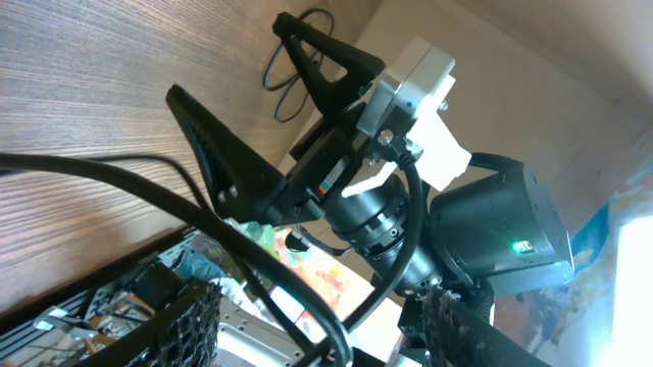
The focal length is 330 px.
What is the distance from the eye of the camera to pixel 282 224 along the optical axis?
6.83 inches

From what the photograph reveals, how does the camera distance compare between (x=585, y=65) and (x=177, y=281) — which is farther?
(x=585, y=65)

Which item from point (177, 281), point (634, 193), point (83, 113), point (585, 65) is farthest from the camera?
point (634, 193)

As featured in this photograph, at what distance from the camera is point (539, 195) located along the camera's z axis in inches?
7.34

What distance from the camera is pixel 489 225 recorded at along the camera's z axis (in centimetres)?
18.8

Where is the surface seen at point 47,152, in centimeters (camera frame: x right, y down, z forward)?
(-23.3, -2.7, 27.2)

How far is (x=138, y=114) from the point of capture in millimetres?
339

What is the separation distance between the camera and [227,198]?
0.622 ft

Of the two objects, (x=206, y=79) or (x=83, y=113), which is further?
(x=206, y=79)

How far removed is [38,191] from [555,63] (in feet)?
3.36

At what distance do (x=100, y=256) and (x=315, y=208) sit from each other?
413mm

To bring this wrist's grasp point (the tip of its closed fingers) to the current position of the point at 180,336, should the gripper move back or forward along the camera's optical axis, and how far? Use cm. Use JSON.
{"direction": "back", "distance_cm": 2.3}

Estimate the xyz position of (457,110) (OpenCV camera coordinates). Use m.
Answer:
(0.352, -0.200, 0.891)

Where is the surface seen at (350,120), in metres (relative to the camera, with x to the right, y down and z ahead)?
(0.016, -0.045, 0.235)

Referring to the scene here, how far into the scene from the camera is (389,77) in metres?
0.14

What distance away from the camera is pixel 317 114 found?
0.98 m

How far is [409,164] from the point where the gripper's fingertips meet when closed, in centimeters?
8.0

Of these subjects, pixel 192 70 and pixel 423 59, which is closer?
pixel 423 59

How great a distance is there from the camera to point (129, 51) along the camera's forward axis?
28.1 centimetres

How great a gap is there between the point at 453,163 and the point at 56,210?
370 mm

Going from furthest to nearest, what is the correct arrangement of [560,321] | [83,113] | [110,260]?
[560,321] → [110,260] → [83,113]

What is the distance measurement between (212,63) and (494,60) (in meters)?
0.75

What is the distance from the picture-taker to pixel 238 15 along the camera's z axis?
15.02 inches

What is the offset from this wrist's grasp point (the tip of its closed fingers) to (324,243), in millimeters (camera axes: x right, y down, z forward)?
(-6, 144, 915)

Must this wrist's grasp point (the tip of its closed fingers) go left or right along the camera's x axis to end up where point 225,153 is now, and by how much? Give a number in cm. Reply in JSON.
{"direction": "left", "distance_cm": 5.0}

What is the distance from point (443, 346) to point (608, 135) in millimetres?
1008

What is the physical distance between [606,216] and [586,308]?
65.0cm
